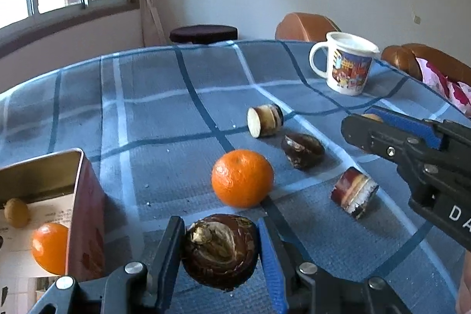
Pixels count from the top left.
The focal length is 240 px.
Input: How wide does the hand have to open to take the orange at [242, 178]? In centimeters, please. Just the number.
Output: 4.7
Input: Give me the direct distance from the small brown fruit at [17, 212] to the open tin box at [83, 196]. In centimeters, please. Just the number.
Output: 8.5
